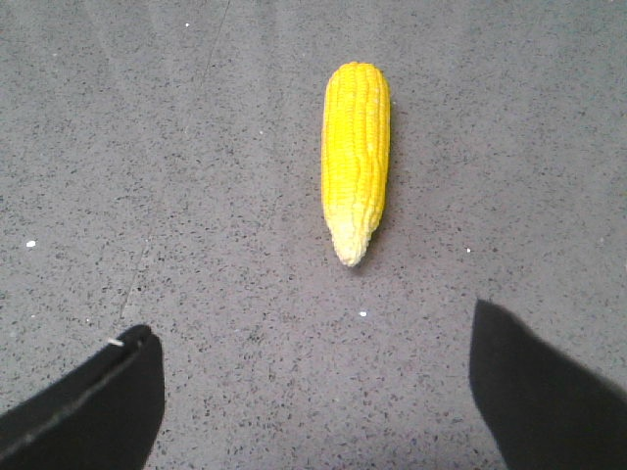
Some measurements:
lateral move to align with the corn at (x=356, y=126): 3 cm right.
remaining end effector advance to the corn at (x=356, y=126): 24 cm.
